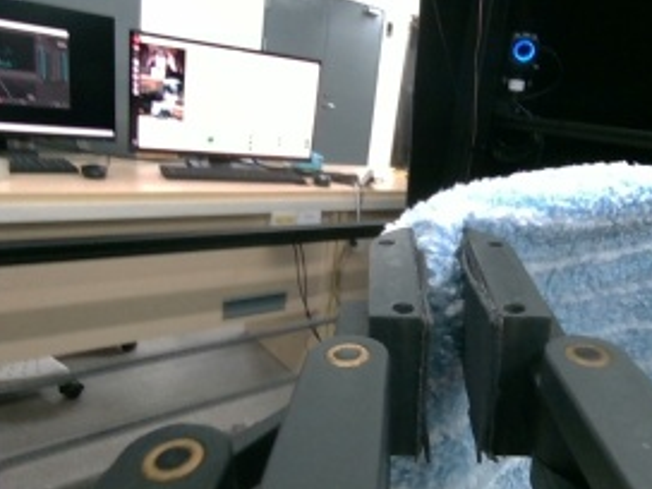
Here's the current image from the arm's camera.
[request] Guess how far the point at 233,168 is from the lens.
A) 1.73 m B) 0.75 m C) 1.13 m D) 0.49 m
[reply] A
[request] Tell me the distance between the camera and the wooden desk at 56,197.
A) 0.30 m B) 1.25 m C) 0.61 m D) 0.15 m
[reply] B
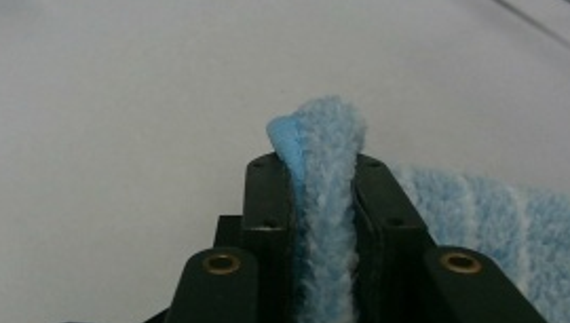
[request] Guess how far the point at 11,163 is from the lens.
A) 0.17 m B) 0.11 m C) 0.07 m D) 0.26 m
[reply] A
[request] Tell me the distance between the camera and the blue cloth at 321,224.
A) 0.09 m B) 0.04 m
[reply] A
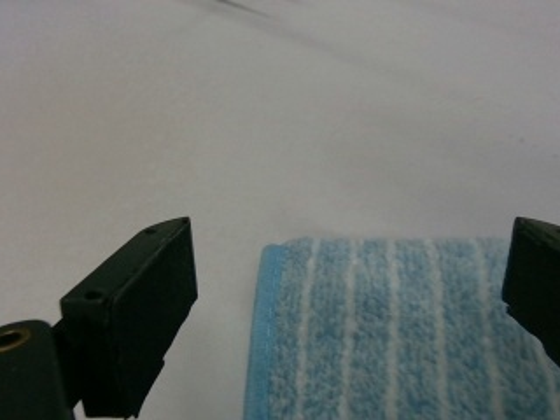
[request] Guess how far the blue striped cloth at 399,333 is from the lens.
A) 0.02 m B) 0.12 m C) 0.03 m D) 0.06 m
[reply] B
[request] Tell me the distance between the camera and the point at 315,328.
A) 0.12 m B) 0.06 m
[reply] A
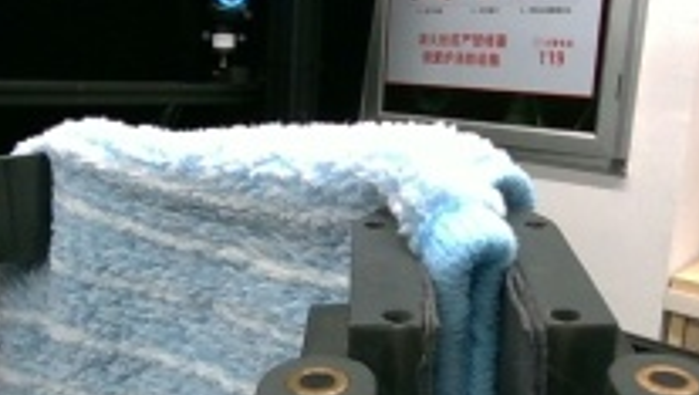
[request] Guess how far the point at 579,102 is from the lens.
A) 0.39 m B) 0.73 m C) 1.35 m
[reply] C
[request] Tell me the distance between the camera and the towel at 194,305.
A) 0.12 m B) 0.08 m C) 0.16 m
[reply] C
